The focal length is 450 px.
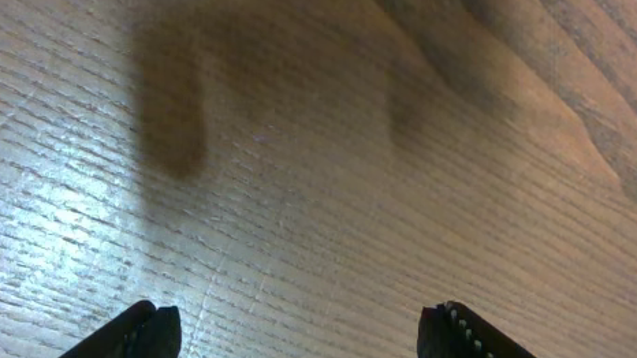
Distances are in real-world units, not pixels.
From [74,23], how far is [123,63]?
14 millimetres

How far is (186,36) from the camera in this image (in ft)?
0.372

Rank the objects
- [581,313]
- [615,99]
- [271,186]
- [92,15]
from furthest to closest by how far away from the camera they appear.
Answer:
[581,313] → [615,99] → [271,186] → [92,15]

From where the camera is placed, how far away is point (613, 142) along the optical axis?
0.518 feet

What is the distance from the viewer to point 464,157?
0.144 m

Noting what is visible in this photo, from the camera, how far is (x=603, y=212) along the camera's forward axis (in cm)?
16.6

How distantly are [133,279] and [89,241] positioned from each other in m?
0.017

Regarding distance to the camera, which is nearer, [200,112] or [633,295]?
[200,112]

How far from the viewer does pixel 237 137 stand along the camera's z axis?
0.124 metres

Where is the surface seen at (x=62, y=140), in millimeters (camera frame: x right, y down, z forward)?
(-67, -10, 113)

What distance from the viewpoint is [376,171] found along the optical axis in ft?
0.453

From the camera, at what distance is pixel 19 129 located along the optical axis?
10.9cm

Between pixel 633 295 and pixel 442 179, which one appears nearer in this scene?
pixel 442 179

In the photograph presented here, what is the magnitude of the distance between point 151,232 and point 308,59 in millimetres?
67

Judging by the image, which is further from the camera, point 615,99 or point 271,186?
point 615,99

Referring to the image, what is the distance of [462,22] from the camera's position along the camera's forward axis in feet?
0.431

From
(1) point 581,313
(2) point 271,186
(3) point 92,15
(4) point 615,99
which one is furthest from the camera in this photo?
(1) point 581,313

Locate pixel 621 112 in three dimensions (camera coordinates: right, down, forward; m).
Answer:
(0.104, -0.023, 0.155)

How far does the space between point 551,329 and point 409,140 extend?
0.334 feet

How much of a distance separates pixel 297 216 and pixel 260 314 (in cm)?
3.5

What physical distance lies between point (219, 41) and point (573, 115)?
0.385 feet

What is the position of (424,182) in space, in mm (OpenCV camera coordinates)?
(34, 1, 143)

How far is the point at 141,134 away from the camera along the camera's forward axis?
0.117 meters
